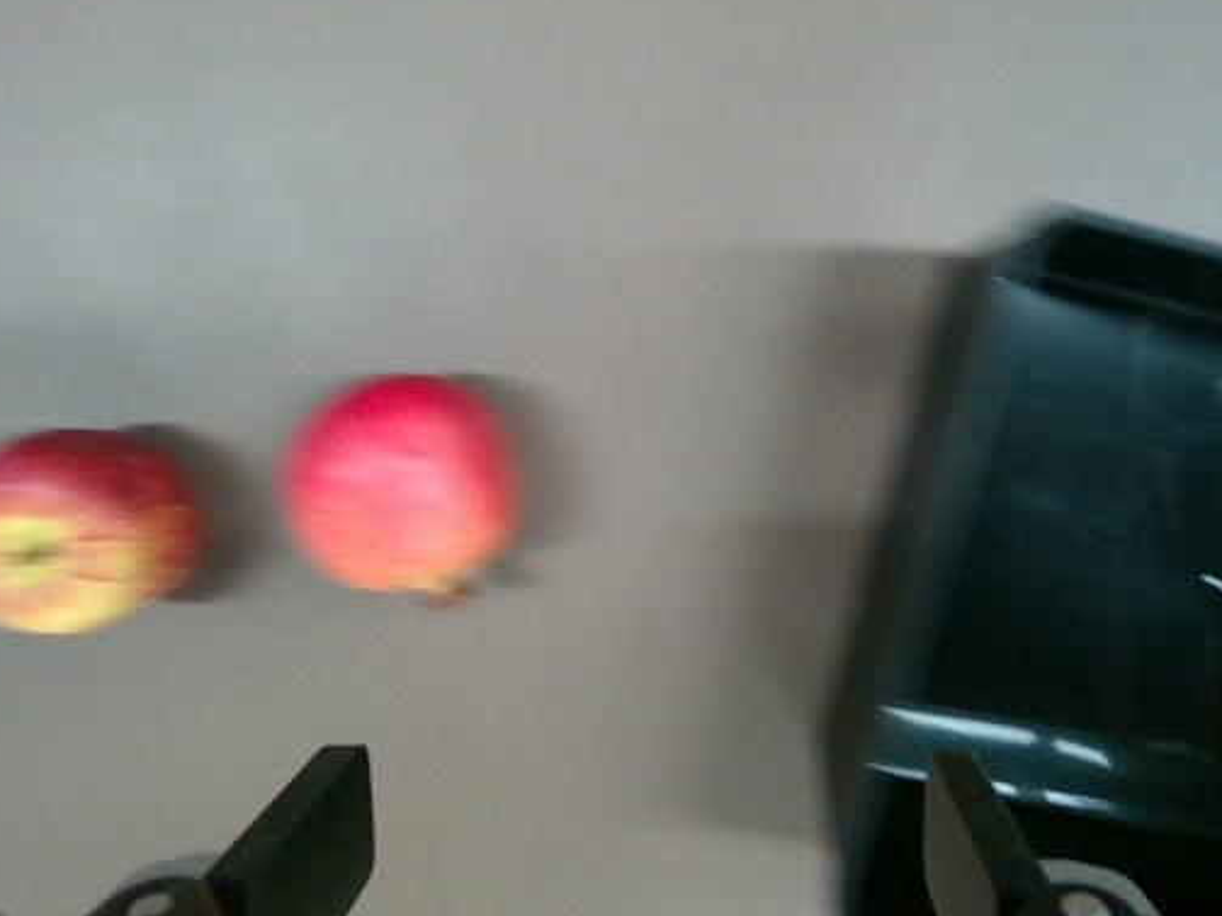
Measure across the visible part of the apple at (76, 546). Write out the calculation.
Actual span: about 7.0 cm
Edge pixels: (22, 437), (113, 620)
Apparent span = sqrt((113 - 22)^2 + (620 - 437)^2) = 204 px
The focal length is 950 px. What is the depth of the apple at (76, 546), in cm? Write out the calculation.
Distance = focal length * actual span / apparent span = 950 * 7.0 / 204 = 32.6 cm
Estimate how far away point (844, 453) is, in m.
0.382
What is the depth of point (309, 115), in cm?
35.2
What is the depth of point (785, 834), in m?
0.411
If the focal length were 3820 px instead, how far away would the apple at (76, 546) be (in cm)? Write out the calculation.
Distance = focal length * actual span / apparent span = 3820 * 7.0 / 204 = 131.1 cm
